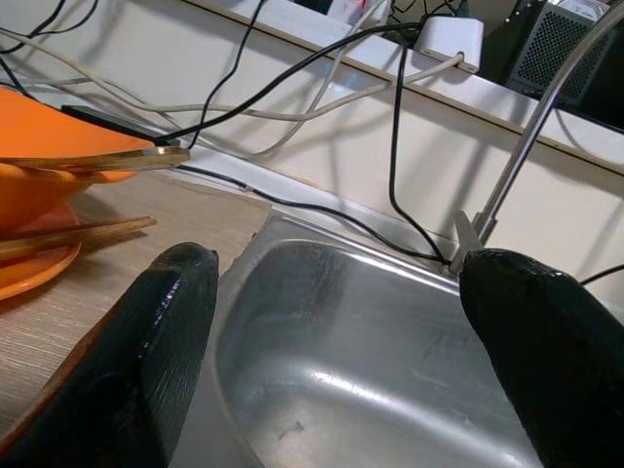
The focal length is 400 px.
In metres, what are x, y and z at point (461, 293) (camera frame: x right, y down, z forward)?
(0.039, 0.017, 0.103)

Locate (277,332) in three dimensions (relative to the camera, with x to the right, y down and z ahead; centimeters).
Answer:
(-4.1, 11.5, 44.1)

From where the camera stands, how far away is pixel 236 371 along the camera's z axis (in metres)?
0.404

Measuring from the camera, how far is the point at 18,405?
11.2 cm

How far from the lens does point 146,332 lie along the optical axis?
0.206ft

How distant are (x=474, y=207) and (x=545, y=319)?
0.501m

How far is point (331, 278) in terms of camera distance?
17.58 inches

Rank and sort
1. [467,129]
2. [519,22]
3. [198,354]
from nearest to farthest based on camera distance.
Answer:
[198,354] → [467,129] → [519,22]

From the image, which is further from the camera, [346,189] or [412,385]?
[346,189]

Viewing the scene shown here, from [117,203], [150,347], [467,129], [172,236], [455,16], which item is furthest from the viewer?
[467,129]

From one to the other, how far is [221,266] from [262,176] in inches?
11.39

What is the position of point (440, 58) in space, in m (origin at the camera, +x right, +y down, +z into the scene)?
(0.144, -0.197, 0.448)

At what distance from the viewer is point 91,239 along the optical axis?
221mm

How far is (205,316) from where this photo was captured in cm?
9.1

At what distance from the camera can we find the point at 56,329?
0.145 m

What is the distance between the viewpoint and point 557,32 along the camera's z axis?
0.542 m

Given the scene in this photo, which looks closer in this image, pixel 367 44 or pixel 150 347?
pixel 150 347

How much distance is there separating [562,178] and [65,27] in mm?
676

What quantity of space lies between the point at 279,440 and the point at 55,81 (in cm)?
51.8

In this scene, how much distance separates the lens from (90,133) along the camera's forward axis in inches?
8.77

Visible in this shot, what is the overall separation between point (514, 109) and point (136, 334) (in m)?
0.518

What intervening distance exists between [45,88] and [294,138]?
329 millimetres

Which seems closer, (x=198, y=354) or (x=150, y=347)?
(x=150, y=347)
